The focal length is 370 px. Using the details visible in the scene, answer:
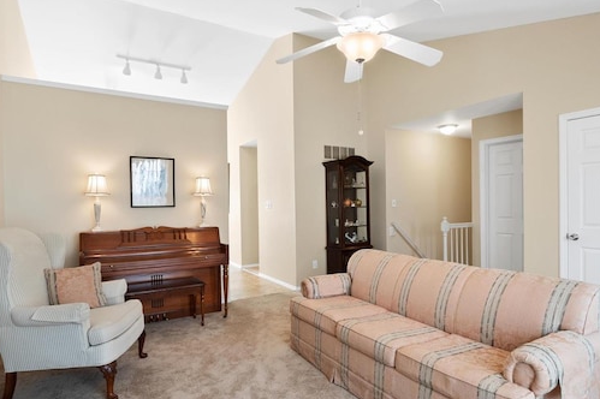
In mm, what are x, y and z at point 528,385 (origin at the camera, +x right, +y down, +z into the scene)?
(950, 773, 1480)

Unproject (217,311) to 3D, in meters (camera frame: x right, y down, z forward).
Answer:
(-0.95, 1.30, 4.29)

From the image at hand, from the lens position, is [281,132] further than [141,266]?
Yes

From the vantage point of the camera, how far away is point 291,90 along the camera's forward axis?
522cm

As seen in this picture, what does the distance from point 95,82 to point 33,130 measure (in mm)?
2891

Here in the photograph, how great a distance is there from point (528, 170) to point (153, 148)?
4.00m

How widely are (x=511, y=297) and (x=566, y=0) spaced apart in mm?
2620

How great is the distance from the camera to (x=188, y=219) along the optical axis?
4.46m

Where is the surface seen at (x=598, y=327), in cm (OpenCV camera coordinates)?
(148, 63, 176)

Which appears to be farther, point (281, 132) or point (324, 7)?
point (281, 132)

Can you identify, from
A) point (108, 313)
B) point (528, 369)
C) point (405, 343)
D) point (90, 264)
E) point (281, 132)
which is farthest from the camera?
point (281, 132)

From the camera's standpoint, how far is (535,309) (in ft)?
6.09

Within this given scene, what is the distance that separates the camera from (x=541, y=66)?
3.54 metres

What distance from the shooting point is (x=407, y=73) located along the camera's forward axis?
16.3ft

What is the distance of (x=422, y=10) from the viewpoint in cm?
213

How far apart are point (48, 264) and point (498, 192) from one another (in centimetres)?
496

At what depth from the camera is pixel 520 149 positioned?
457cm

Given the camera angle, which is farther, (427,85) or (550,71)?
(427,85)

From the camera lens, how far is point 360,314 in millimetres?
2566

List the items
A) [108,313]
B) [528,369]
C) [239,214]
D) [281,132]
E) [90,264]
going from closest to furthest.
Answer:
[528,369] → [108,313] → [90,264] → [281,132] → [239,214]

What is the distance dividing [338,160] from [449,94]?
5.35 feet

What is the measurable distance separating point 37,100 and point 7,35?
0.71m
